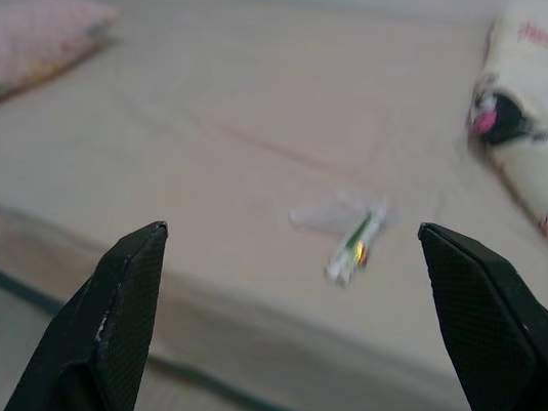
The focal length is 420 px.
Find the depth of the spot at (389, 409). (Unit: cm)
50.4cm, roughly.
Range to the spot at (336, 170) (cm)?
Depth: 65.3cm.
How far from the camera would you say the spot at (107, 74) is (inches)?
I'd estimate 34.2in.
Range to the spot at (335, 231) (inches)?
It's about 22.5in away.
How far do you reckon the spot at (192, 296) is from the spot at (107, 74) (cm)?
I get 57.6cm.
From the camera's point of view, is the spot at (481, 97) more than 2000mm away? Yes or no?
No
